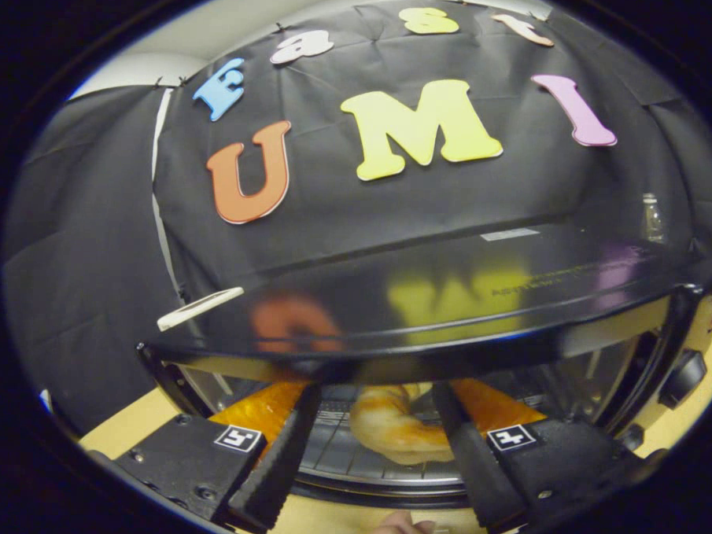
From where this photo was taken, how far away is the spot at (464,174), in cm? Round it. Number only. 50
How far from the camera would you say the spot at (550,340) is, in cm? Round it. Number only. 6
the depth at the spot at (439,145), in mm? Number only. 514
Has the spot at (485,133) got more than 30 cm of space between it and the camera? yes
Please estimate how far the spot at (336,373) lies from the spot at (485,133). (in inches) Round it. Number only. 25
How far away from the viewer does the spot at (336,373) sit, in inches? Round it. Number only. 3
